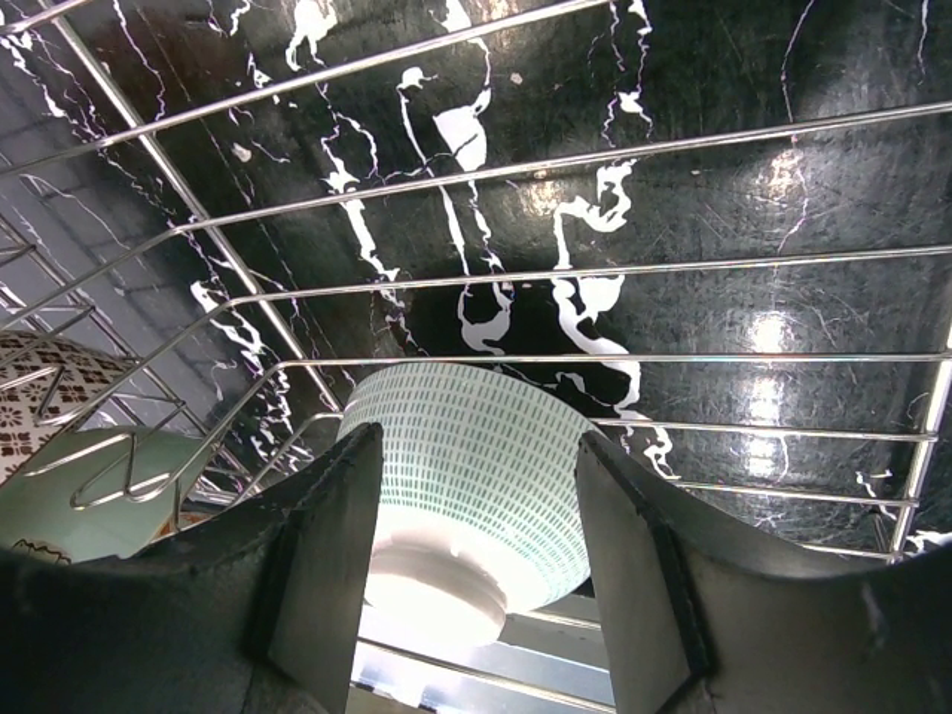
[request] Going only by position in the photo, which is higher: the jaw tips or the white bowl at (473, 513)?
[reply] the jaw tips
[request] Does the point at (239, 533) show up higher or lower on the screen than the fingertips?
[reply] lower
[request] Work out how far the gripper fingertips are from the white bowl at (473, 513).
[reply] 3.5 cm
